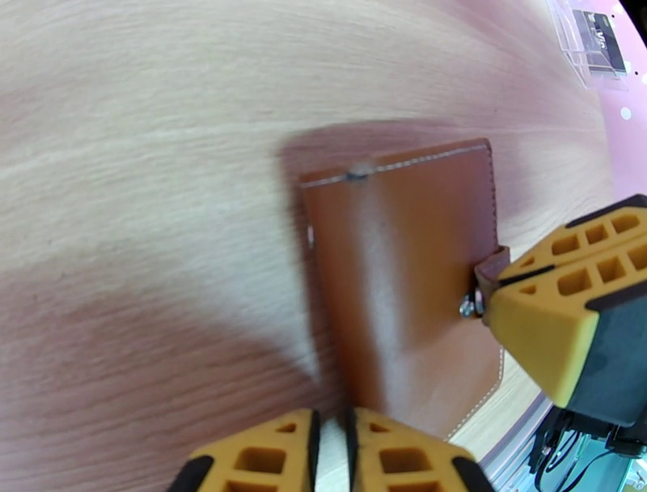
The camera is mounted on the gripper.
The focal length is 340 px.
The approach depth from the fingertips to the small brown leather card holder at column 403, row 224 is about 18 mm.
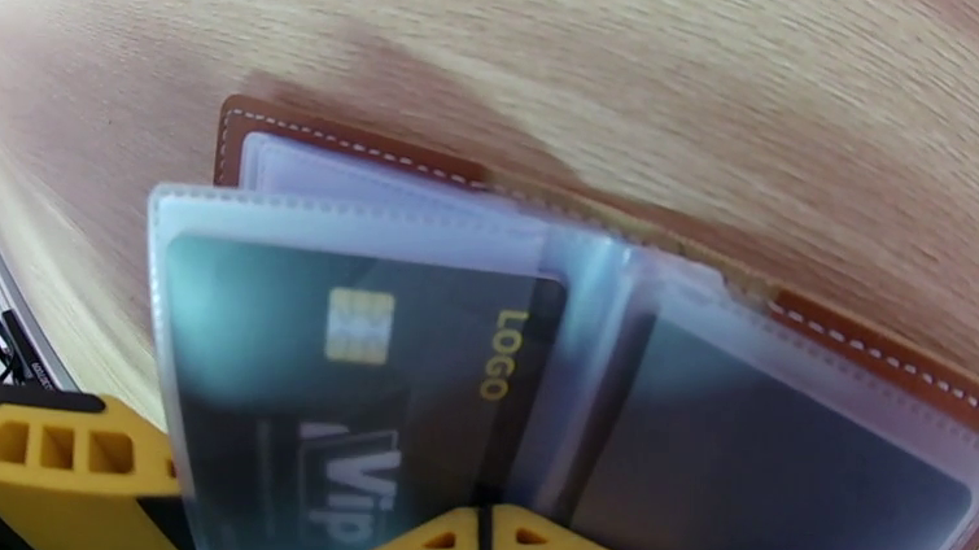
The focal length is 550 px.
The approach depth from the fingertips to the leather at column 311, row 119 is about 37 mm.
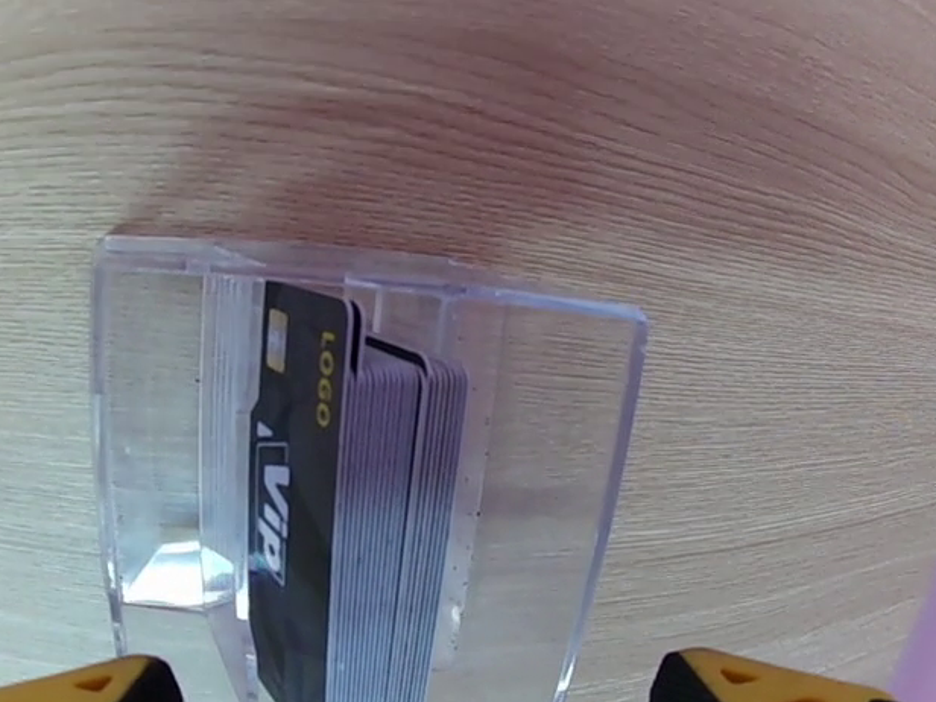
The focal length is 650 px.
The approach depth from the fingertips to the box at column 553, row 357 is about 97 mm.
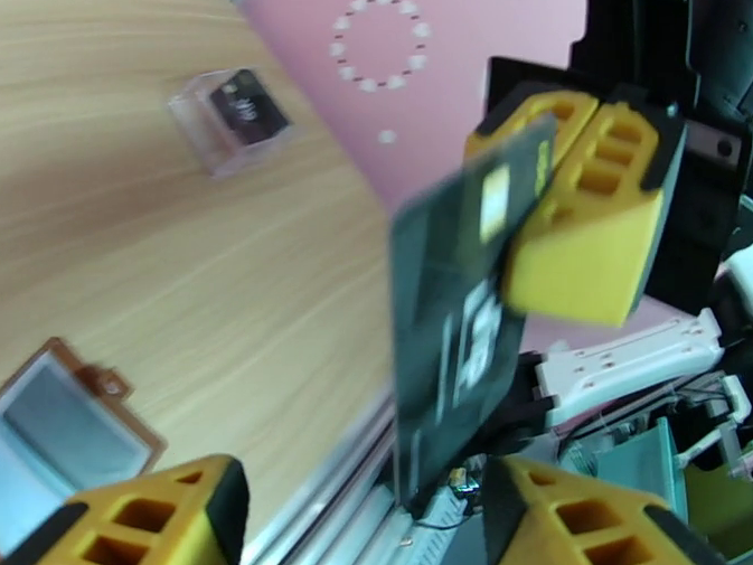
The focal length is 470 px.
The approach depth from the fingertips to the black credit card at column 251, row 114 is about 434 mm.
